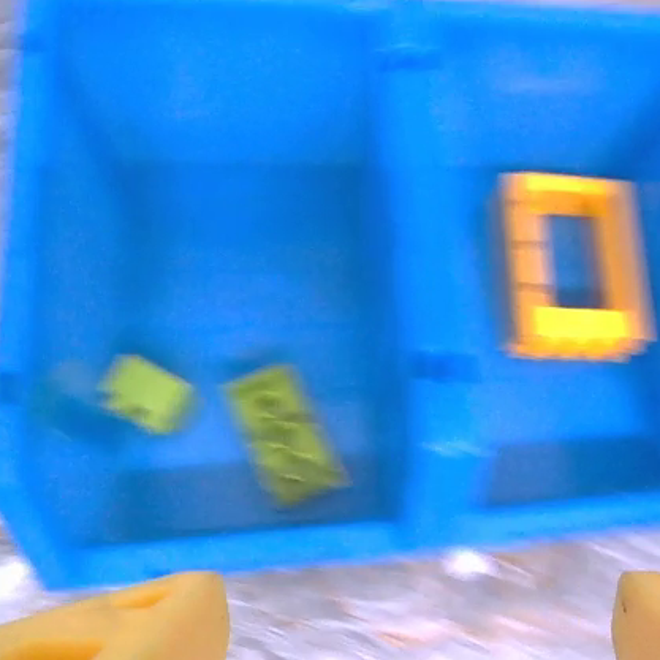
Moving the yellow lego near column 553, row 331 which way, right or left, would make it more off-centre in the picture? right
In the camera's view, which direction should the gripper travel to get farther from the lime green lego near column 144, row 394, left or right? right
